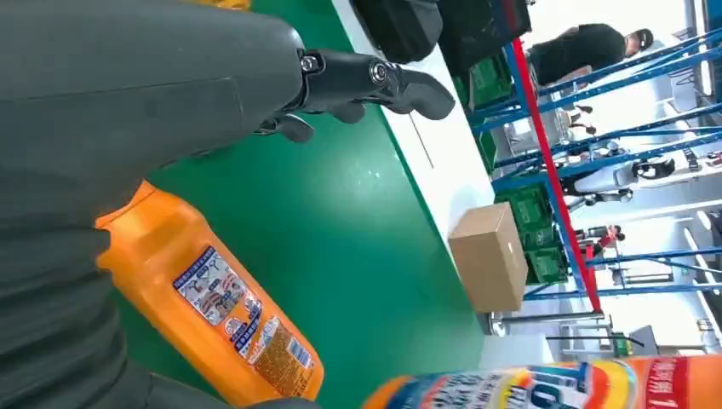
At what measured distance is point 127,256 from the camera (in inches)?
10.37

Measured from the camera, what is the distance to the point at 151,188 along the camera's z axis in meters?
0.29

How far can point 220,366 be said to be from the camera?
11.41 inches

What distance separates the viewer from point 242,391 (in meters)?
0.29

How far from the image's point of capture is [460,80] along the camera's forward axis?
1980mm

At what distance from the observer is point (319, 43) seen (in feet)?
2.08

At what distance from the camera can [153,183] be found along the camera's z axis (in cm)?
32.8
